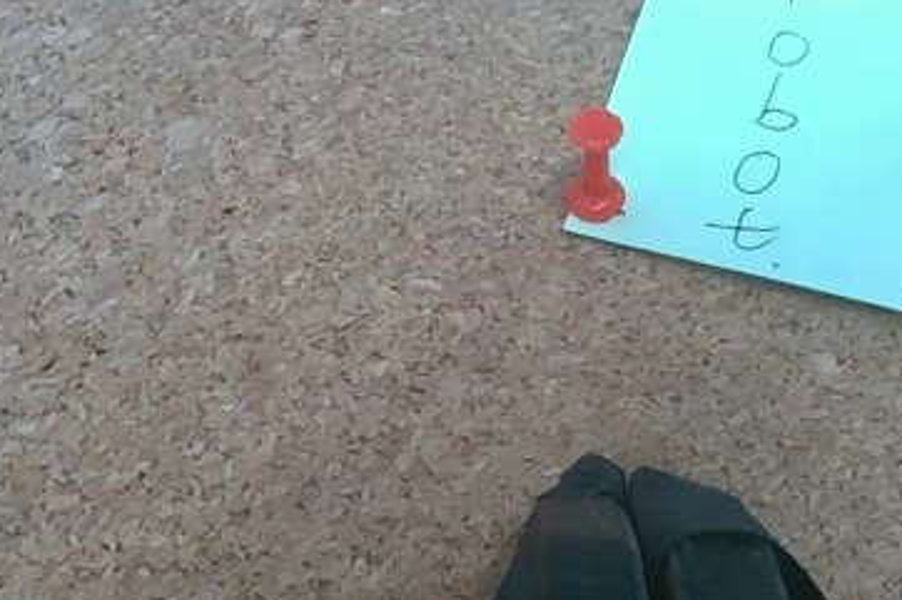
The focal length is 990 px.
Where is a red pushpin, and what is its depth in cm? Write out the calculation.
Pixel: (596, 163)
Opposite edges: (595, 105), (595, 222)
Span in the image = 222 - 105 = 117 px
True span ≈ 1.5 cm
Distance from the camera = focal length * true span / span in the image = 990 * 1.5 / 117 = 12.7 cm
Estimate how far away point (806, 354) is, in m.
0.120
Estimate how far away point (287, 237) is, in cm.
12.2
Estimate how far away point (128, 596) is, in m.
0.097
